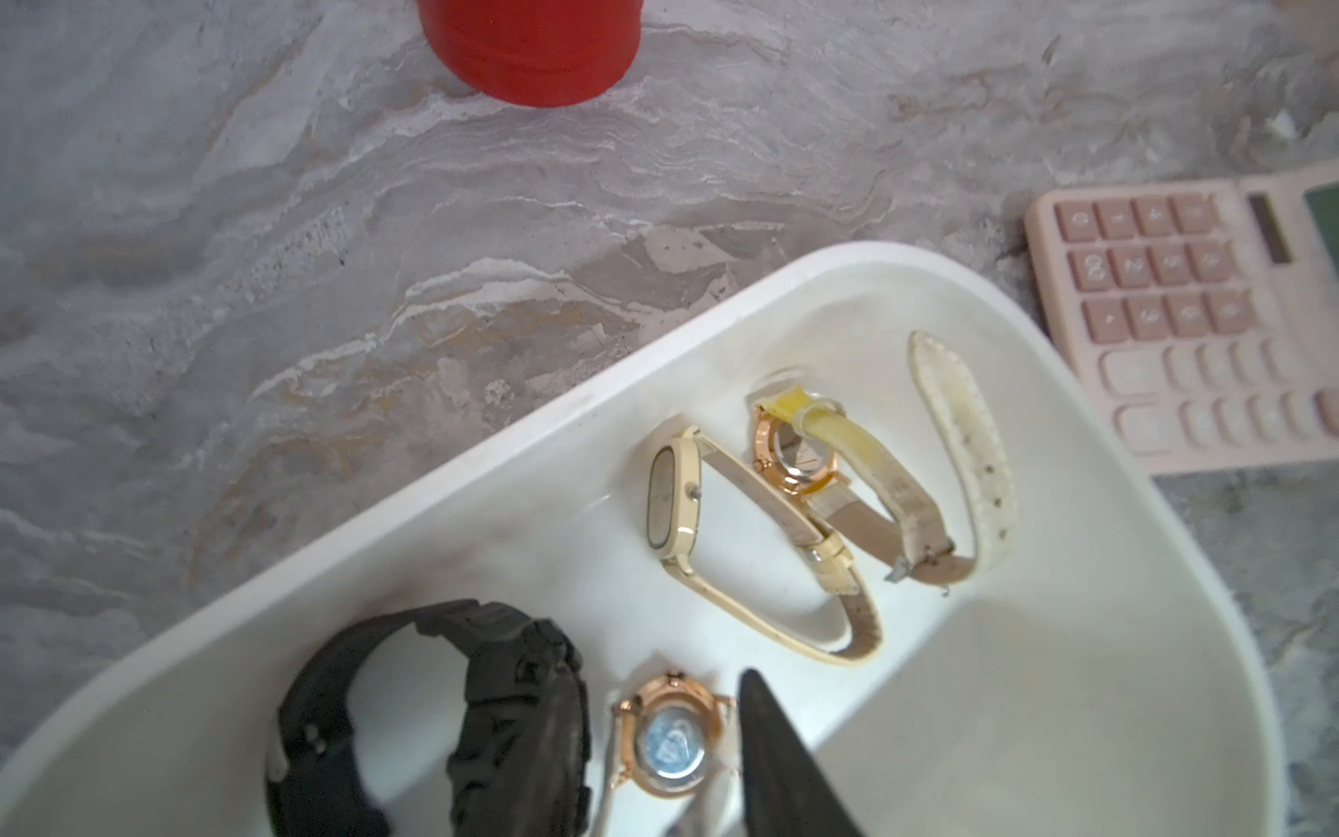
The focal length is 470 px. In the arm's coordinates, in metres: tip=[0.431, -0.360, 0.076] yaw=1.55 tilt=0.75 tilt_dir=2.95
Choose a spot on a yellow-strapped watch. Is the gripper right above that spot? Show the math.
Yellow-strapped watch: pixel (796, 457)
Spot straight below the gripper: (632, 652)
Error right in the image ≈ 0.054 m
Error up in the image ≈ 0.056 m
Image right, in the arm's axes = (cos(yaw), sin(yaw)) = (cos(1.55), sin(1.55)) = (0.021, 1.000)
Image up, in the arm's axes = (-sin(yaw), cos(yaw)) = (-1.000, 0.021)
Move = error right * image right + error up * image up = 0.054 * (0.021, 1.000) + 0.056 * (-1.000, 0.021) = (-0.055, 0.055) m
New position = tip + move = (0.431, -0.360) + (-0.055, 0.055) = (0.376, -0.305) m
Distance to move = sqrt((-0.055)^2 + 0.055^2) = 0.078 m
Lined up (within 0.02 m)? 0.078 >= 0.02, so no
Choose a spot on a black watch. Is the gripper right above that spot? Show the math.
Black watch: pixel (435, 725)
Spot straight below the gripper: (632, 652)
Error right in the image ≈ -0.055 m
Error up in the image ≈ -0.016 m
Image right, in the arm's axes = (cos(yaw), sin(yaw)) = (cos(1.55), sin(1.55)) = (0.021, 1.000)
Image up, in the arm's axes = (-sin(yaw), cos(yaw)) = (-1.000, 0.021)
Move = error right * image right + error up * image up = -0.055 * (0.021, 1.000) + (-0.016) * (-1.000, 0.021) = (0.015, -0.055) m
New position = tip + move = (0.431, -0.360) + (0.015, -0.055) = (0.446, -0.415) m
Distance to move = sqrt(0.015^2 + (-0.055)^2) = 0.057 m
Lined up (within 0.02 m)? 0.057 >= 0.02, so no
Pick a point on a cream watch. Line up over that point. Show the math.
Cream watch: pixel (674, 501)
Spot straight below the gripper: (632, 652)
Error right in the image ≈ 0.008 m
Error up in the image ≈ 0.039 m
Image right, in the arm's axes = (cos(yaw), sin(yaw)) = (cos(1.55), sin(1.55)) = (0.021, 1.000)
Image up, in the arm's axes = (-sin(yaw), cos(yaw)) = (-1.000, 0.021)
Move = error right * image right + error up * image up = 0.008 * (0.021, 1.000) + 0.039 * (-1.000, 0.021) = (-0.039, 0.009) m
New position = tip + move = (0.431, -0.360) + (-0.039, 0.009) = (0.392, -0.351) m
Distance to move = sqrt((-0.039)^2 + 0.009^2) = 0.040 m
Lined up before moving (within 0.02 m)? 0.040 >= 0.02, so no
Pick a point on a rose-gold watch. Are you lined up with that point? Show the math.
Rose-gold watch: pixel (670, 746)
Spot straight below the gripper: (632, 652)
Error right in the image ≈ 0.011 m
Error up in the image ≈ -0.024 m
Image right, in the arm's axes = (cos(yaw), sin(yaw)) = (cos(1.55), sin(1.55)) = (0.021, 1.000)
Image up, in the arm's axes = (-sin(yaw), cos(yaw)) = (-1.000, 0.021)
Move = error right * image right + error up * image up = 0.011 * (0.021, 1.000) + (-0.024) * (-1.000, 0.021) = (0.024, 0.010) m
New position = tip + move = (0.431, -0.360) + (0.024, 0.010) = (0.455, -0.350) m
Distance to move = sqrt(0.024^2 + 0.010^2) = 0.026 m
Lined up (within 0.02 m)? 0.026 >= 0.02, so no
